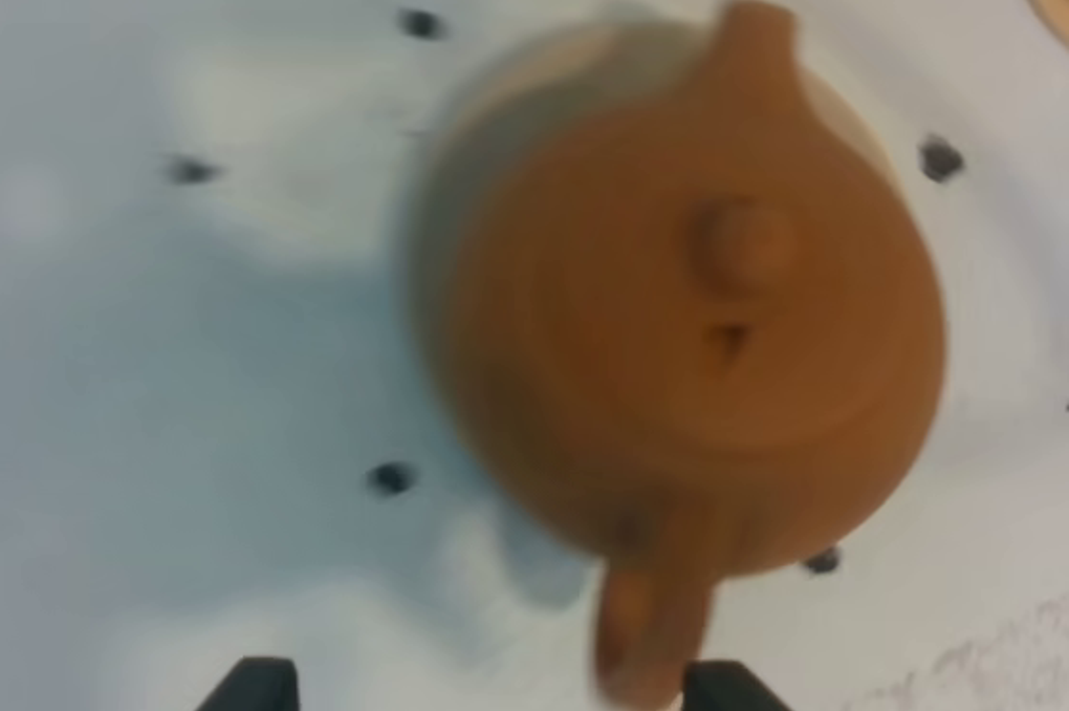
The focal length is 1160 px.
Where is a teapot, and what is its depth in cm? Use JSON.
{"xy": [697, 327], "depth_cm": 17.2}
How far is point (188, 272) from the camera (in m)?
0.240
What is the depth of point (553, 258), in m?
0.180
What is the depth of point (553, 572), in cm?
23.9
